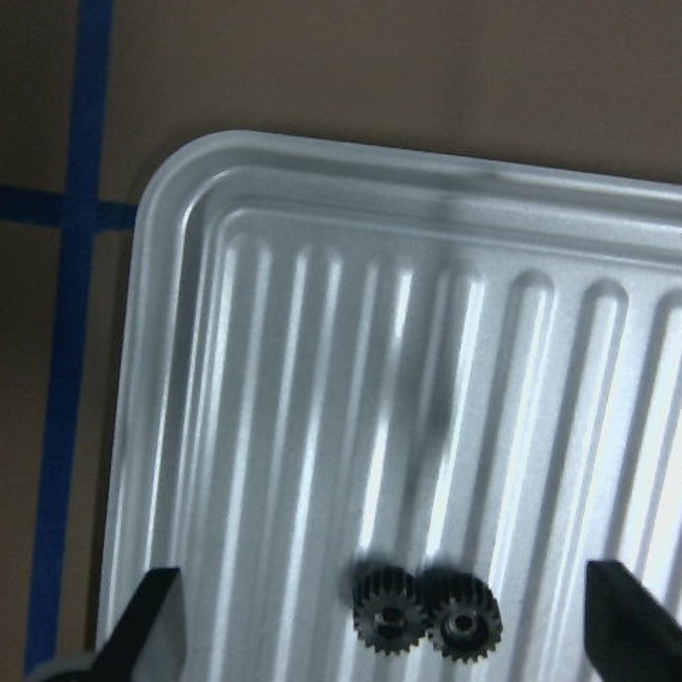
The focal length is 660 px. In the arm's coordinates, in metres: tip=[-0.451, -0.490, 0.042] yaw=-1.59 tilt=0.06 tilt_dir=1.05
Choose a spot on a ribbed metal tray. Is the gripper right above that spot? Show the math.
Ribbed metal tray: pixel (415, 361)
Spot straight below the gripper: (377, 523)
Gap right in the picture ~ 0.012 m
Gap up in the picture ~ 0.049 m
Picture right, in the arm's axes = (cos(yaw), sin(yaw)) = (cos(-1.59), sin(-1.59)) = (-0.019, -1.000)
Picture up, in the arm's axes = (-sin(yaw), cos(yaw)) = (1.000, -0.019)
Move = gap right * picture right + gap up * picture up = 0.012 * (-0.019, -1.000) + 0.049 * (1.000, -0.019) = (0.049, -0.013) m
New position = tip + move = (-0.451, -0.490) + (0.049, -0.013) = (-0.402, -0.503) m
Distance to move = sqrt(0.049**2 + (-0.013)**2) = 0.051 m
Lined up (within 0.02 m)? 0.051 >= 0.02, so no
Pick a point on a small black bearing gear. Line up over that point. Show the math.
Small black bearing gear: pixel (390, 614)
Spot straight below the gripper: (377, 523)
Gap right in the picture ~ 0.003 m
Gap up in the picture ~ -0.025 m
Picture right, in the arm's axes = (cos(yaw), sin(yaw)) = (cos(-1.59), sin(-1.59)) = (-0.019, -1.000)
Picture up, in the arm's axes = (-sin(yaw), cos(yaw)) = (1.000, -0.019)
Move = gap right * picture right + gap up * picture up = 0.003 * (-0.019, -1.000) + (-0.025) * (1.000, -0.019) = (-0.025, -0.003) m
New position = tip + move = (-0.451, -0.490) + (-0.025, -0.003) = (-0.476, -0.493) m
Distance to move = sqrt((-0.025)**2 + (-0.003)**2) = 0.025 m
Already lined up (within 0.02 m)? 0.025 >= 0.02, so no
